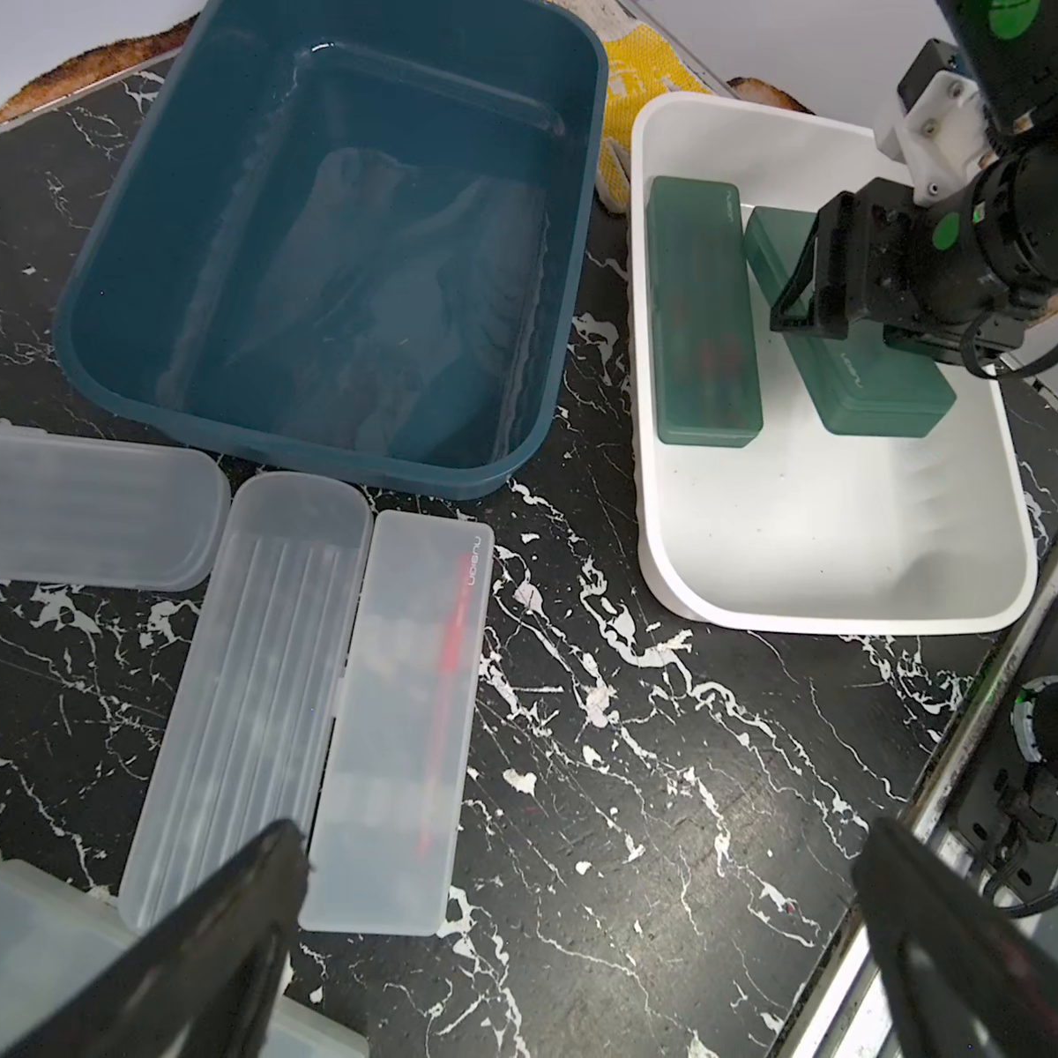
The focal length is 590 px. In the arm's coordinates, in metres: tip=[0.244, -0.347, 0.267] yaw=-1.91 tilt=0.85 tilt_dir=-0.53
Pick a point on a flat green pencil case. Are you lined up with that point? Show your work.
Flat green pencil case: pixel (704, 311)
Going straight down, the gripper lands at: (491, 784)
Error right in the picture ≈ 0.117 m
Error up in the picture ≈ 0.262 m
Picture right, in the arm's axes = (cos(yaw), sin(yaw)) = (cos(-1.91), sin(-1.91)) = (-0.333, -0.943)
Picture up, in the arm's axes = (-sin(yaw), cos(yaw)) = (0.943, -0.333)
Move = error right · picture right + error up · picture up = 0.117 · (-0.333, -0.943) + 0.262 · (0.943, -0.333) = (0.208, -0.198) m
Goal = tip + move = (0.244, -0.347) + (0.208, -0.198) = (0.452, -0.545) m
Distance to move = √(0.208² + (-0.198)²) = 0.287 m
Lined up (within 0.02 m)? 0.287 ≥ 0.02, so no
